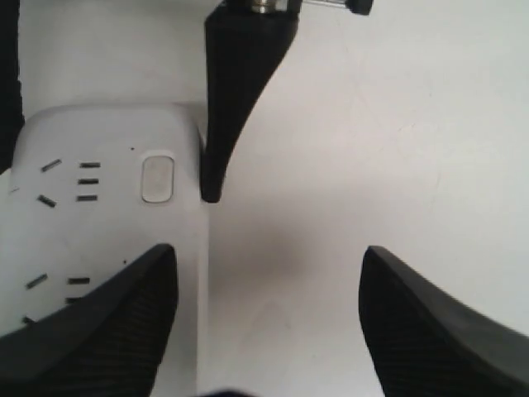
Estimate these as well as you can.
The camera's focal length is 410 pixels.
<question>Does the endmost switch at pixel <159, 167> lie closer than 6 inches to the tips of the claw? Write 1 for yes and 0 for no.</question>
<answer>1</answer>
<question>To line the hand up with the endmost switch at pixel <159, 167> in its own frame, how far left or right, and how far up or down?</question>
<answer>left 1.6 inches / up 1.0 inches</answer>
